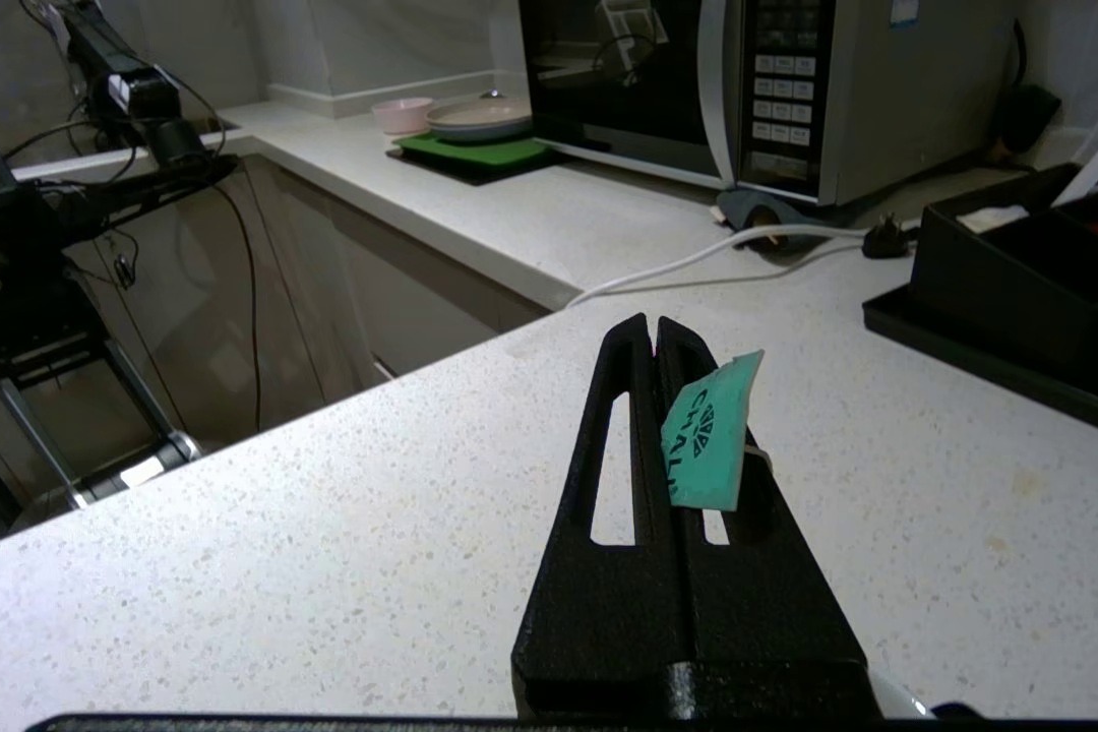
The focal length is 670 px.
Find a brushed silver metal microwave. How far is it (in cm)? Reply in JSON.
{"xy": [800, 100], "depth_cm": 59.1}
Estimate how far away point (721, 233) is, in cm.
66.6
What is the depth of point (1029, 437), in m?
0.371
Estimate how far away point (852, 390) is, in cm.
42.3
